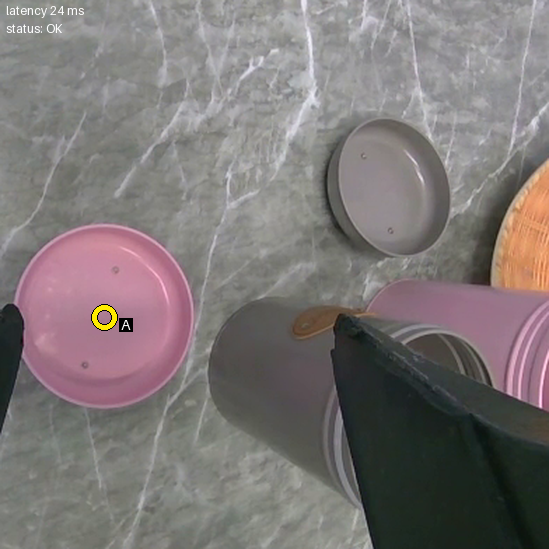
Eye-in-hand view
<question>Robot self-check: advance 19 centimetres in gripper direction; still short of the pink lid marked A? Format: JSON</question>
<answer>{"answer": false}</answer>
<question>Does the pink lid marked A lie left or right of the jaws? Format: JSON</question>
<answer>{"answer": "left"}</answer>
